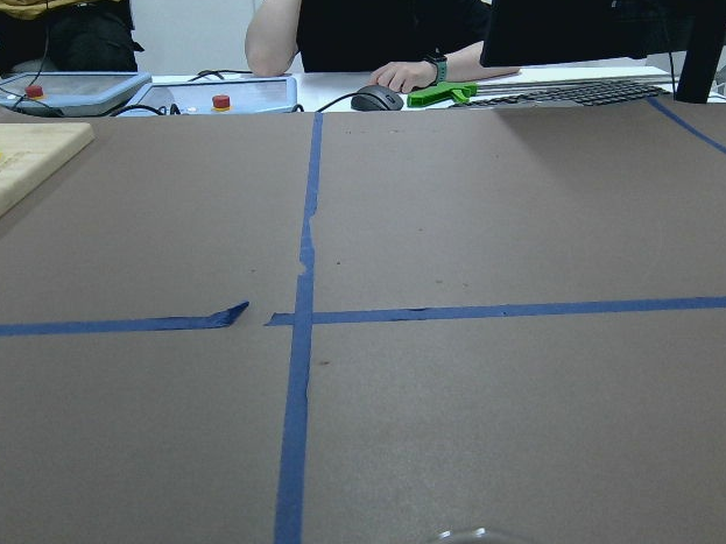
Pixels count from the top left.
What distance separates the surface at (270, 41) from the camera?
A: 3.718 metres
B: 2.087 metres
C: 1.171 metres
C
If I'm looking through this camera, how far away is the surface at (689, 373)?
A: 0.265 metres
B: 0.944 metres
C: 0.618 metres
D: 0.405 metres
A
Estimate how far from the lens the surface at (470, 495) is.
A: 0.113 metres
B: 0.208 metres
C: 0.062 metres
B
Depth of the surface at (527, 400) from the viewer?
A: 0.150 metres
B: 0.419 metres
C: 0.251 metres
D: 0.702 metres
C
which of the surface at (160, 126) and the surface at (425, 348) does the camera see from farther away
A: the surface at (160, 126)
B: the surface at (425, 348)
A
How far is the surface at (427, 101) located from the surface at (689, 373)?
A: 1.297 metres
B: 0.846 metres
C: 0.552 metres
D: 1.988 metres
B
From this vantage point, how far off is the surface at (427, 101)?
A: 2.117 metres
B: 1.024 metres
B
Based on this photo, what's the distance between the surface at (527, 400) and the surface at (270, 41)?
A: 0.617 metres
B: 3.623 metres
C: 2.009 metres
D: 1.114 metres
D
